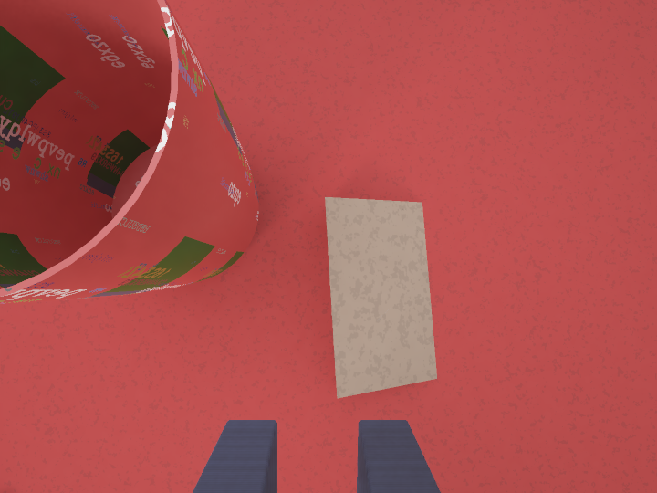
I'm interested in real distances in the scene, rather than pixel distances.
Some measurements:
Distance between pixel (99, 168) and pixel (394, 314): 164 mm
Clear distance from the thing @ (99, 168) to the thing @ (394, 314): 33 mm
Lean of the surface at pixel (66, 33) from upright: 1°
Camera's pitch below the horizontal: 84°
